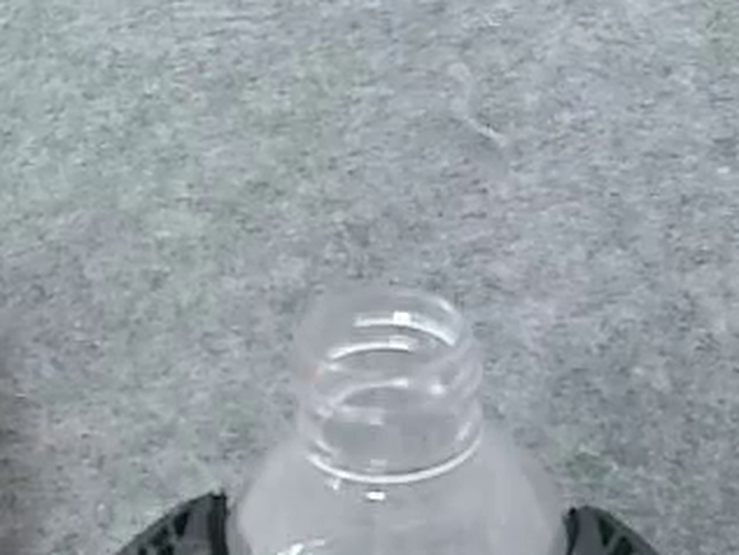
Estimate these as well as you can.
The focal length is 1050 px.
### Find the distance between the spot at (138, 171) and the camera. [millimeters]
401mm

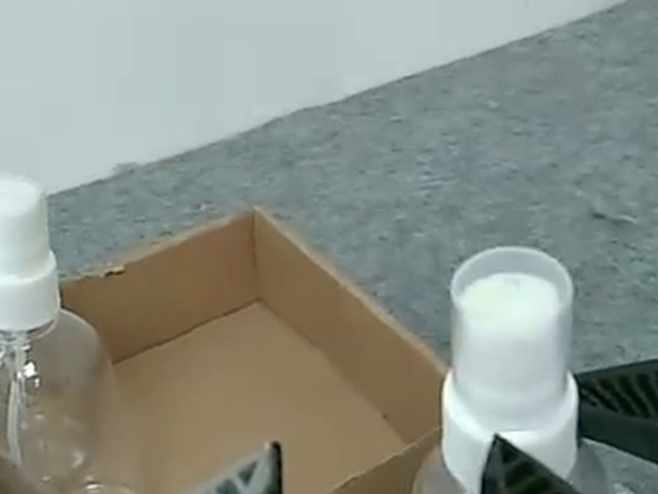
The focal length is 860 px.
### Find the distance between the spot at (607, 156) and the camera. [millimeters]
532mm

